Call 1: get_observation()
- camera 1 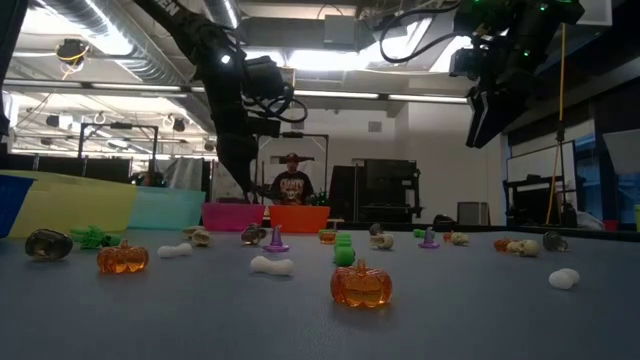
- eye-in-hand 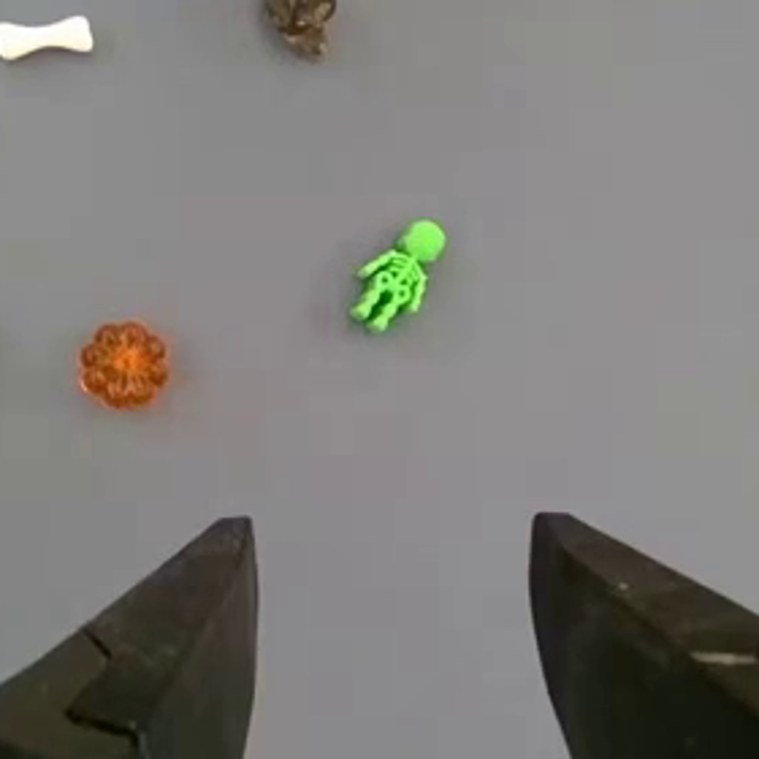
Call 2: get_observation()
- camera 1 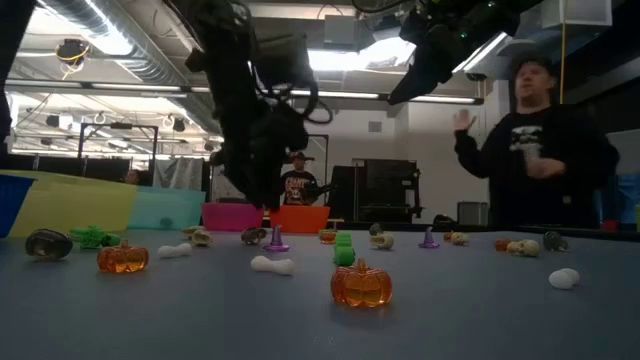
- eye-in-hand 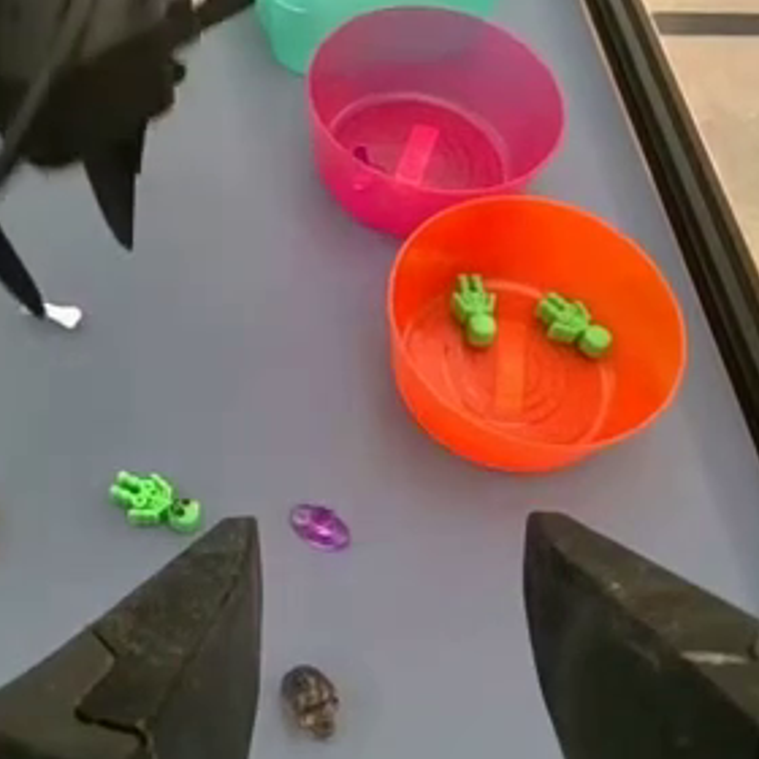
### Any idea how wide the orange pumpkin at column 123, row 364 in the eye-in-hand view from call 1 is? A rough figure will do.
0.02 m

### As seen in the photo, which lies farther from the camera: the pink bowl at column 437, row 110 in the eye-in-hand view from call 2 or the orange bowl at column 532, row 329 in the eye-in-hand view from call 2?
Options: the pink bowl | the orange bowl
the pink bowl

